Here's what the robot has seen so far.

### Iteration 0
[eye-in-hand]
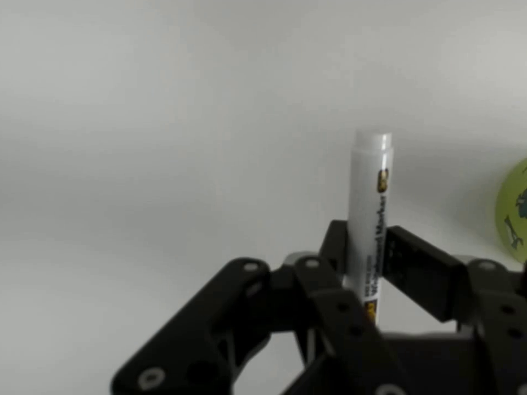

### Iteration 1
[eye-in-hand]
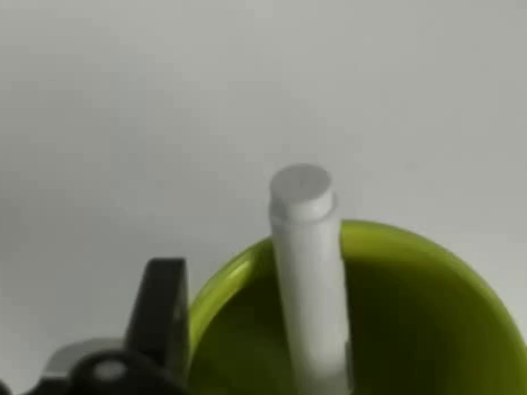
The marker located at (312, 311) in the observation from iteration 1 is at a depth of 19.2 cm.
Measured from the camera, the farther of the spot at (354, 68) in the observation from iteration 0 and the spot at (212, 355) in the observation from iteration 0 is the spot at (354, 68) in the observation from iteration 0.
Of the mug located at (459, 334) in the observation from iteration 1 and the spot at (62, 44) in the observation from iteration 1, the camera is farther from the spot at (62, 44) in the observation from iteration 1.
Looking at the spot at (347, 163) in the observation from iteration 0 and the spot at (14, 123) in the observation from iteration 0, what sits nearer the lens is the spot at (347, 163) in the observation from iteration 0.
